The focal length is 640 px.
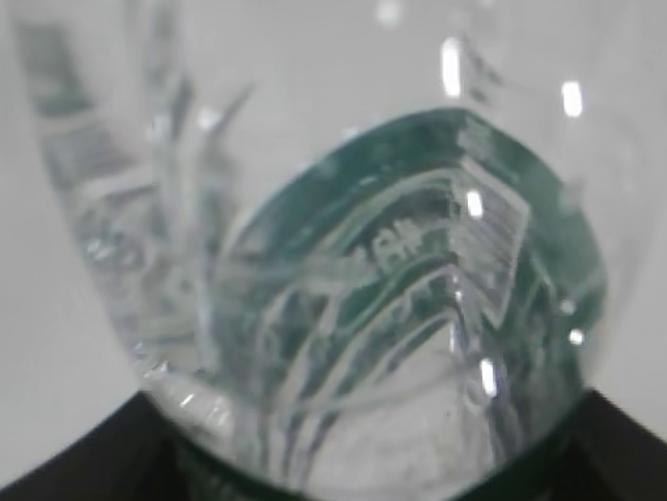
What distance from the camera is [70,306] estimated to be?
0.28 meters

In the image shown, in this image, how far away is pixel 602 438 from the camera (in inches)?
3.23

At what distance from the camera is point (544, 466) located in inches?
3.66

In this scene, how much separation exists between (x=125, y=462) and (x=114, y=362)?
24.6cm

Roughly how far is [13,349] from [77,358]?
34 millimetres

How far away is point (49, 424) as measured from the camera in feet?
0.94

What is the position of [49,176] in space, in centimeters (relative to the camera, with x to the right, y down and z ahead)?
(-10.9, -2.9, 25.4)

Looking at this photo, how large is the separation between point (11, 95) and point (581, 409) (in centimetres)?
21.9

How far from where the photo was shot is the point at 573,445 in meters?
0.08

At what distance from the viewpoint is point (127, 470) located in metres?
0.08

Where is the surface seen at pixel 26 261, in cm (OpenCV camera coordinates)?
(-11.7, 0.4, 25.5)

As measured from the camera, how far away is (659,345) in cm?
29.0

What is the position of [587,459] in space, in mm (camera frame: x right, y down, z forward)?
(31, 25, 78)

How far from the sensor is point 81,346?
290 mm

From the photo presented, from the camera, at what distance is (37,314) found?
0.27 meters
